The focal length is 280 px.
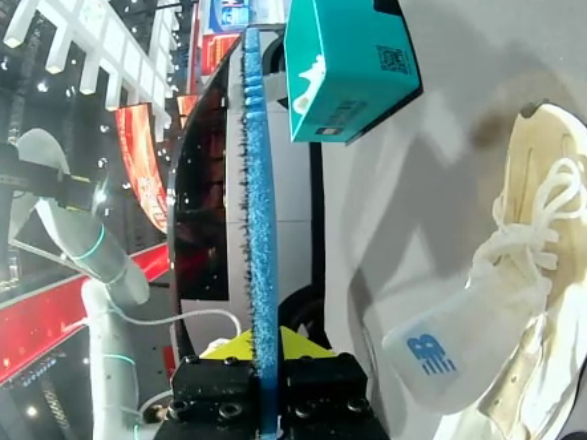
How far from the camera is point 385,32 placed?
1.053 feet

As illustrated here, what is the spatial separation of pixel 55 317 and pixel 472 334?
6.329 metres

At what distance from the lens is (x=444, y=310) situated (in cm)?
12.6

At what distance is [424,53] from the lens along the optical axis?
1.000ft

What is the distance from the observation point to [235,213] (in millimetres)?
2545

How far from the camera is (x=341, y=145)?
0.730 meters

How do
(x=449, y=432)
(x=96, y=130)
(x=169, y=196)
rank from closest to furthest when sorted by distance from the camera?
1. (x=449, y=432)
2. (x=169, y=196)
3. (x=96, y=130)

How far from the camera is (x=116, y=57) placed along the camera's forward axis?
5.474 metres

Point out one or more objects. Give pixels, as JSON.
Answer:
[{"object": "insole", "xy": [260, 188]}, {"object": "loose shoe", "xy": [529, 307]}]

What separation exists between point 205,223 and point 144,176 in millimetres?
4557

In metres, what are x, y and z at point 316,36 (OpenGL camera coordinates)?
(0.069, 0.471, -0.616)

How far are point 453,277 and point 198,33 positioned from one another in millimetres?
8210

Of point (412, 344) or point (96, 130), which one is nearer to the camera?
point (412, 344)

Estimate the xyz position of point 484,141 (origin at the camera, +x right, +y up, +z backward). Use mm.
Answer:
(198, 81, -234)

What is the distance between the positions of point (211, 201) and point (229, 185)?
0.817 feet

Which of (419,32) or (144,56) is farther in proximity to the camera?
(144,56)

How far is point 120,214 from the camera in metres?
6.069

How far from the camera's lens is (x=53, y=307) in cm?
385.8
